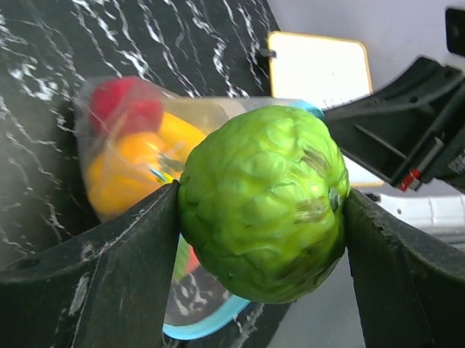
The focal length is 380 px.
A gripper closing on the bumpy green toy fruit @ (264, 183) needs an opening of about 6.0 cm.
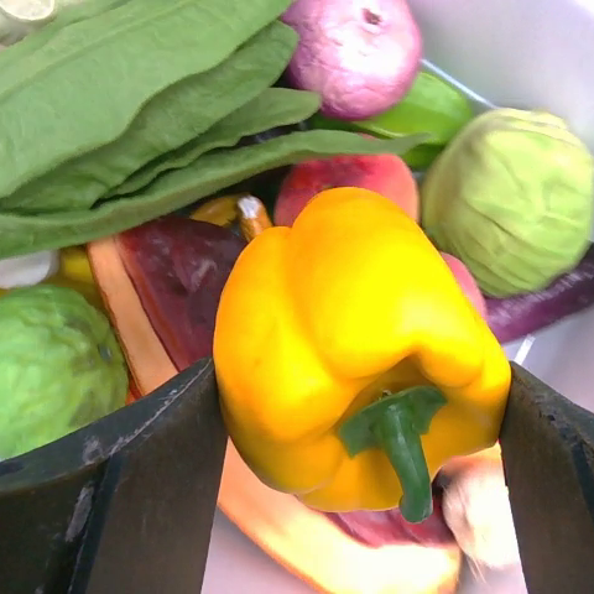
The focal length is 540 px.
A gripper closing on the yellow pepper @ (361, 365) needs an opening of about 6.3 cm.
